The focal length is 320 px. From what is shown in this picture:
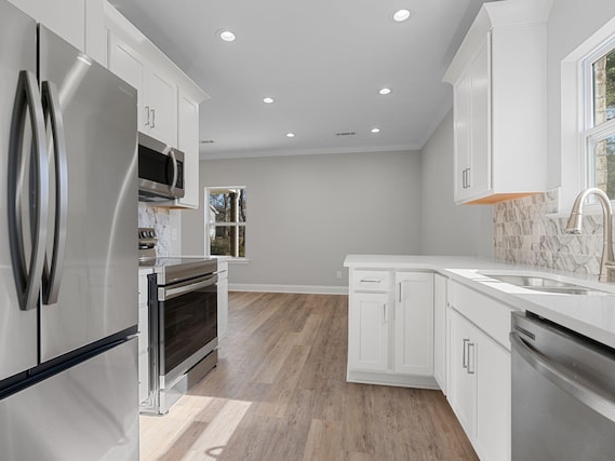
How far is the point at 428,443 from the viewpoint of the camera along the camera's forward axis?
1743mm

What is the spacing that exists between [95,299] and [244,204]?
18.1 feet

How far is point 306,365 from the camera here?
277 cm

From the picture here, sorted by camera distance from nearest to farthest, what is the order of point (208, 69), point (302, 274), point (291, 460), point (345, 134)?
1. point (291, 460)
2. point (208, 69)
3. point (345, 134)
4. point (302, 274)

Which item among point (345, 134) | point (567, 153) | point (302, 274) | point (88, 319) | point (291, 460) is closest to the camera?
point (88, 319)

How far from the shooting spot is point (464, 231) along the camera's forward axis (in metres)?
3.59

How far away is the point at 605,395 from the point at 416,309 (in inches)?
67.6

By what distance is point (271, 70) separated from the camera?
3.06 meters

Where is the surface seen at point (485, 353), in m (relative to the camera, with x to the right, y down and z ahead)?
(0.78, 0.54, 1.42)

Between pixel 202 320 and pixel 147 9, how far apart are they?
2.25m

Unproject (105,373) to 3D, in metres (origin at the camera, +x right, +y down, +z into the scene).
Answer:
(-0.68, 0.48, 1.08)

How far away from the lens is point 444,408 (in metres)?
2.11

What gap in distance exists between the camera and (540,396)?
0.89m

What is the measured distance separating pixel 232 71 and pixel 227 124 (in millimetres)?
1633

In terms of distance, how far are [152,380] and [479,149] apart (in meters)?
2.65

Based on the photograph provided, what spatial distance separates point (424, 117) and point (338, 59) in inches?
78.2

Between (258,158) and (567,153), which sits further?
(258,158)

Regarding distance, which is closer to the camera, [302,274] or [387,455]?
[387,455]

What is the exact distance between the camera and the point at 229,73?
10.3ft

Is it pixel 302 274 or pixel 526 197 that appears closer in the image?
pixel 526 197

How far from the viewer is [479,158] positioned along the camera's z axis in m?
2.28

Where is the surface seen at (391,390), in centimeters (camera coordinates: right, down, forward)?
(62, 117, 237)

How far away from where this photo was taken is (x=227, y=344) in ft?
10.8
